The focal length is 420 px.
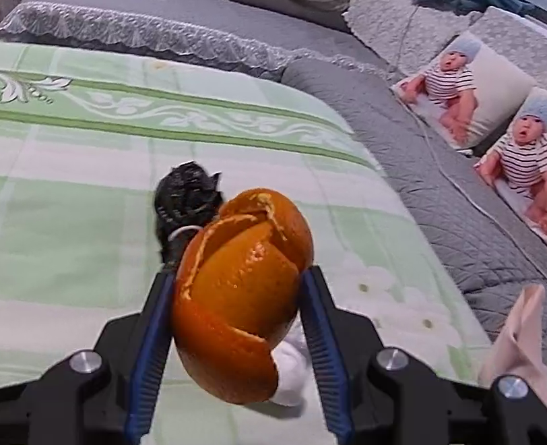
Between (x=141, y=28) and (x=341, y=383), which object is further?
(x=141, y=28)

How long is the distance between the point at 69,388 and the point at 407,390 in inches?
2.48

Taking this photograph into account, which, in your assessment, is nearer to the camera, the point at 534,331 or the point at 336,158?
the point at 534,331

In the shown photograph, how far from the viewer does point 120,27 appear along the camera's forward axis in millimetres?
1107

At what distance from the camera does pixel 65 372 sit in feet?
0.232

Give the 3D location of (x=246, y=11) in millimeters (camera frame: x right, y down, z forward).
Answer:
(-110, -939, 1679)

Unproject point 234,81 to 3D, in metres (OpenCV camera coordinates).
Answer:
(-0.055, -0.203, 0.575)

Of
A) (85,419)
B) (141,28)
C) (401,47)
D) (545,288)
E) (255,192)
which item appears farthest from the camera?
(401,47)

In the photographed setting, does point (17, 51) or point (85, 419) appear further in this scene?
point (17, 51)

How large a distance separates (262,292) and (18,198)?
10.70 inches

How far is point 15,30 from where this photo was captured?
38.54 inches

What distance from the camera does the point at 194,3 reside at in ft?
4.873

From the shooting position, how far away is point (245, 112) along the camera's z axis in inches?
20.23

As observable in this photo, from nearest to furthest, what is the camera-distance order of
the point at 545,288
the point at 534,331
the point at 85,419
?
1. the point at 85,419
2. the point at 534,331
3. the point at 545,288

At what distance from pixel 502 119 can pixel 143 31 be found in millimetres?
1154

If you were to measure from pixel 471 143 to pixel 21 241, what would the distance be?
1.220 meters

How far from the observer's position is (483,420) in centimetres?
7.0

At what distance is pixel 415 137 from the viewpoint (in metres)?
1.080

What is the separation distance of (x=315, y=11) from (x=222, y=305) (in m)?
2.105

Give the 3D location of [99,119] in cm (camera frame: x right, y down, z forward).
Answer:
(-18.5, -10.8, 40.4)

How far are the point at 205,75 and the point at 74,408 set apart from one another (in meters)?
0.553

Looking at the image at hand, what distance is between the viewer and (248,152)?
450 millimetres

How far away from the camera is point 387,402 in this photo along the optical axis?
72 millimetres
